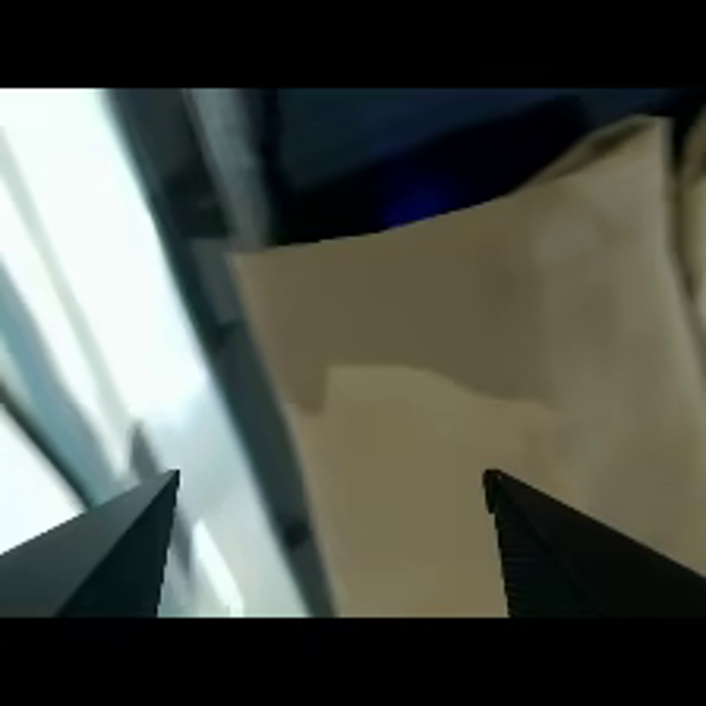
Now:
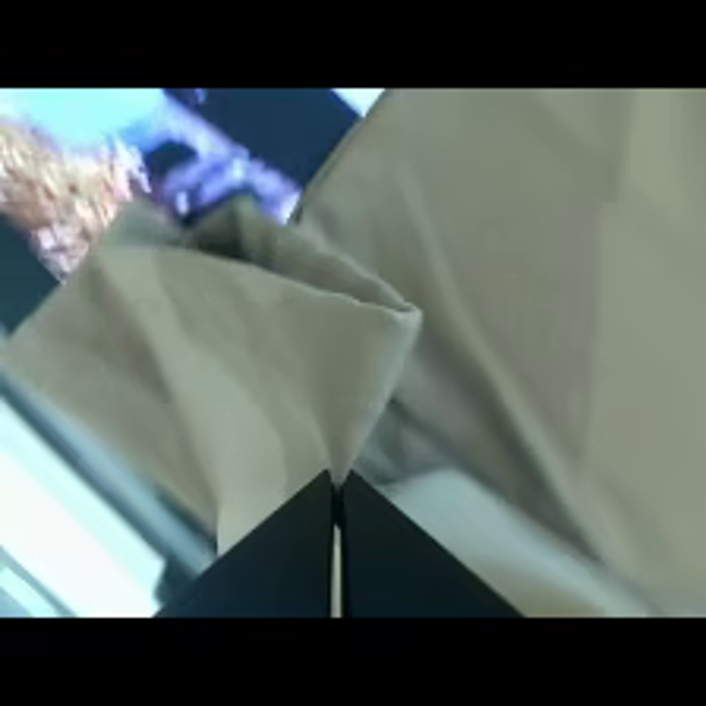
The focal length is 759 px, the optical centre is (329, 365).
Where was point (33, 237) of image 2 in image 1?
out of view
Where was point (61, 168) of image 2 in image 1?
out of view
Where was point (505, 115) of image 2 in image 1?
out of view
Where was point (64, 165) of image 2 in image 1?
out of view
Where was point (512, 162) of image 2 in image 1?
out of view
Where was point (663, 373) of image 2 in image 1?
out of view
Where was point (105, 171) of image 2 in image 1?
out of view
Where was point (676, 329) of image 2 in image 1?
out of view
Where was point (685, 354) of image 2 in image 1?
out of view
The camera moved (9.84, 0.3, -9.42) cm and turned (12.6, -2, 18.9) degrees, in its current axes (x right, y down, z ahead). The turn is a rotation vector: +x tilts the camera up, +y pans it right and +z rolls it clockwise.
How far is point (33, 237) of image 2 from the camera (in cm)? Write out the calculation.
Same point in image 1: out of view, so can't triangulate
Estimated depth: about 30.4 cm
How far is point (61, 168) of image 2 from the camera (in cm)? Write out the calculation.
Same point in image 1: out of view, so can't triangulate
Estimated depth: about 30.1 cm
